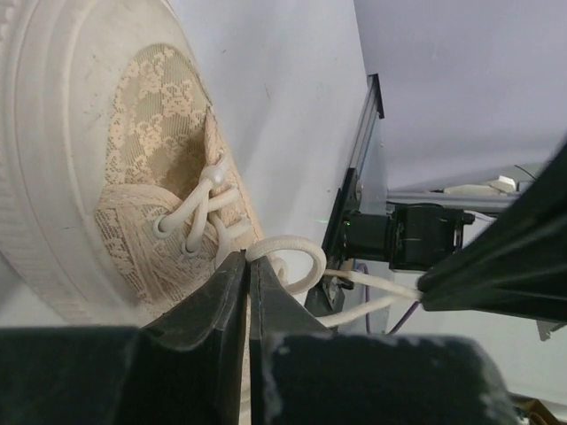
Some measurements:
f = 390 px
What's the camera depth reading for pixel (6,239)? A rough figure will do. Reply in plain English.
The camera sees pixel (6,239) at a depth of 124 mm.
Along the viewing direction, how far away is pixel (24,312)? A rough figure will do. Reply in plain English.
Along the camera's viewing axis, pixel (24,312) is 142 mm out.
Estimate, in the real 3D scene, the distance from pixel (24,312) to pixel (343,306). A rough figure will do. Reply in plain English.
Measured in 3D, the distance from pixel (24,312) to pixel (343,306) is 477 mm.
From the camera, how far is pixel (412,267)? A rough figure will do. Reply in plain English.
The photo places pixel (412,267) at a depth of 450 mm.
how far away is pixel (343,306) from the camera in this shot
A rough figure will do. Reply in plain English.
Pixel (343,306) has a depth from the camera of 569 mm.
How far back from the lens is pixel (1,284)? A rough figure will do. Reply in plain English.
Along the camera's viewing axis, pixel (1,284) is 134 mm out.
